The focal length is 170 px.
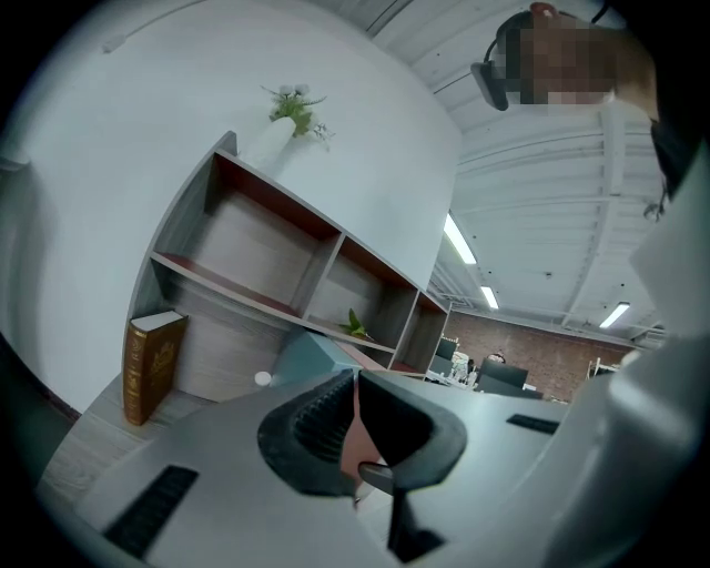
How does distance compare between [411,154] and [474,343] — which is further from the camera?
[474,343]

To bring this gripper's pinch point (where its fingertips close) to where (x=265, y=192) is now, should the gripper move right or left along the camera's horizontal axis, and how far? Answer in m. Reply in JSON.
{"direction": "left", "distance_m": 0.188}

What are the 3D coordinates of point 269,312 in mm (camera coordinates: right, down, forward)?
(-154, 46, 288)

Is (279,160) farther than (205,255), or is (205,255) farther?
(279,160)

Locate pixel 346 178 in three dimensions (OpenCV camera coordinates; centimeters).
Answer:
(-1.9, -35.9, 49.0)

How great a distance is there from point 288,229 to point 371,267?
0.26 m

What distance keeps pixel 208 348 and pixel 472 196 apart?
2.53m

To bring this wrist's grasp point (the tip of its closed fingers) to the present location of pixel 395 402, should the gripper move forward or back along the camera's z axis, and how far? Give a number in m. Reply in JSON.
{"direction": "back", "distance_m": 0.039}

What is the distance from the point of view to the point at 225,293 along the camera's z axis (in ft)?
0.80

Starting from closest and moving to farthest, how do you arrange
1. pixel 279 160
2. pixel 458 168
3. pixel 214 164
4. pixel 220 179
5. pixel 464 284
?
pixel 214 164
pixel 220 179
pixel 279 160
pixel 458 168
pixel 464 284

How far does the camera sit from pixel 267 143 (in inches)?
11.01

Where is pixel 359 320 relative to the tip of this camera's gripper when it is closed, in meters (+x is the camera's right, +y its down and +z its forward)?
(0.018, 0.059, 0.454)

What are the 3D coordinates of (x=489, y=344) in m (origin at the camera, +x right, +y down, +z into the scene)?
(3.711, 1.552, 3.641)

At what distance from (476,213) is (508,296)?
2680 mm

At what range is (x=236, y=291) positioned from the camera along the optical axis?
274mm

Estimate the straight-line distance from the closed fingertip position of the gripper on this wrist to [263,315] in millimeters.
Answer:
362

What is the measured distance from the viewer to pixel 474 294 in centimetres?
376.8

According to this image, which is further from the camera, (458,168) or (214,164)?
(458,168)

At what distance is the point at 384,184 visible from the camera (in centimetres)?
57.3

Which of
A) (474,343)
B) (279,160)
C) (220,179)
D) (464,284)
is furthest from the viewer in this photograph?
(474,343)

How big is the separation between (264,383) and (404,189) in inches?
34.16

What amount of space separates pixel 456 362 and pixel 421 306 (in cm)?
310.6

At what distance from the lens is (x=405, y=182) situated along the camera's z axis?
24.90 inches

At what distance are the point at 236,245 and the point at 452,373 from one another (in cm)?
277.1

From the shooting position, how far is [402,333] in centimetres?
48.6

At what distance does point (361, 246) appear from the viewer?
38.7 cm

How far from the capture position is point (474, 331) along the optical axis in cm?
414.8
